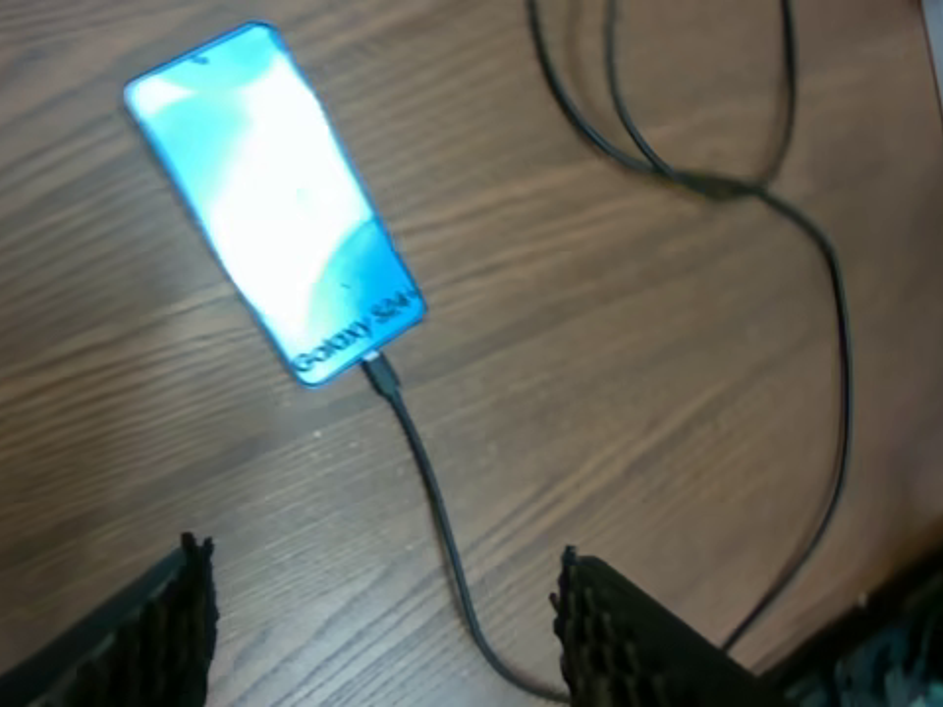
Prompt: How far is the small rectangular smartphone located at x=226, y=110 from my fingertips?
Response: 24.6 cm

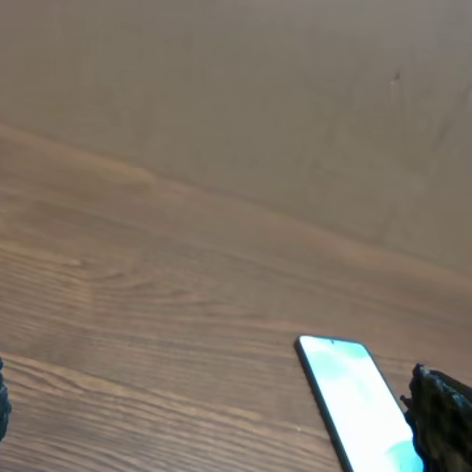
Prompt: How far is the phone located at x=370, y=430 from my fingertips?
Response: 28.2 cm

